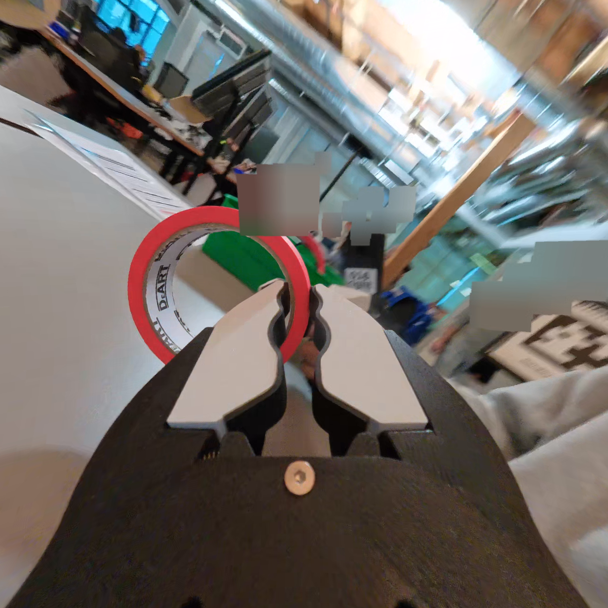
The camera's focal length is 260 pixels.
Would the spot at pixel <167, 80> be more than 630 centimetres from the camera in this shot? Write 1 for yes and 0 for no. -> 0
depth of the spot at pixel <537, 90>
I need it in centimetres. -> About 191.7 centimetres.
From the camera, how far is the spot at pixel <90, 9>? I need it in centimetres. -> About 228.9 centimetres.
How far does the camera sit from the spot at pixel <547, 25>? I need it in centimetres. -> The camera is 218.7 centimetres from the spot at pixel <547, 25>.
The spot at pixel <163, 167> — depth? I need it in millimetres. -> That's 2809 millimetres.
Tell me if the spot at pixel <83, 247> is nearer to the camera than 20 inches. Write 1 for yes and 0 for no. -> 1
